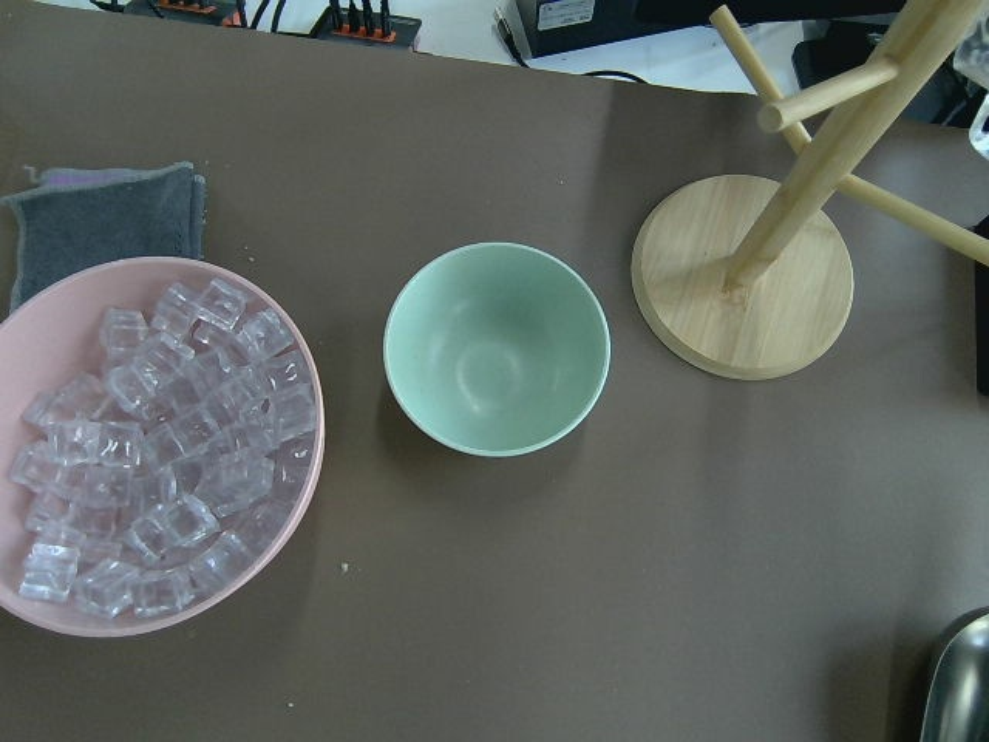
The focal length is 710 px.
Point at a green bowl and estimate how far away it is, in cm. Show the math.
Location: (496, 333)
Edge pixels: (384, 349), (609, 349)
Size in pixels = 609 - 384 = 225 px
True size: about 13.4 cm
Distance = focal length * true size / size in pixels = 710 * 13.4 / 225 = 42.3 cm
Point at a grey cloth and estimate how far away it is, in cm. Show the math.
Location: (87, 217)
Edge pixels: (19, 243), (205, 192)
Size in pixels = sqrt((205 - 19)^2 + (243 - 192)^2) = 193 px
True size: about 13.2 cm
Distance = focal length * true size / size in pixels = 710 * 13.2 / 193 = 48.6 cm
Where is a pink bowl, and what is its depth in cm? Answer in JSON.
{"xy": [50, 343], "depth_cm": 41.1}
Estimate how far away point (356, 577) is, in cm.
43.9
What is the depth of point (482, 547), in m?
0.444
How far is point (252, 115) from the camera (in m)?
0.536
